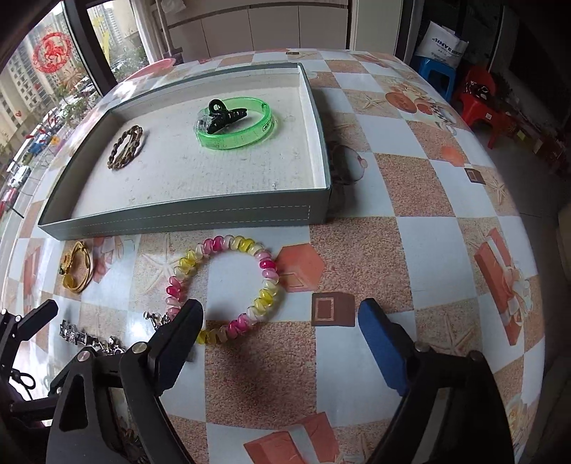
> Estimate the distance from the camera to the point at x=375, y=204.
approximately 14.6 centimetres
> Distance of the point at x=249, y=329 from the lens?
approximately 11.7 centimetres
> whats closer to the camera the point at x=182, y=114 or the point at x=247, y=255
the point at x=247, y=255
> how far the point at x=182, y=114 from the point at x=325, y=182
approximately 20.9 centimetres
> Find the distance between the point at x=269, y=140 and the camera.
approximately 17.6 centimetres
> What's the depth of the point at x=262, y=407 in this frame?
approximately 9.7 centimetres
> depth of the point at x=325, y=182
approximately 11.9 centimetres
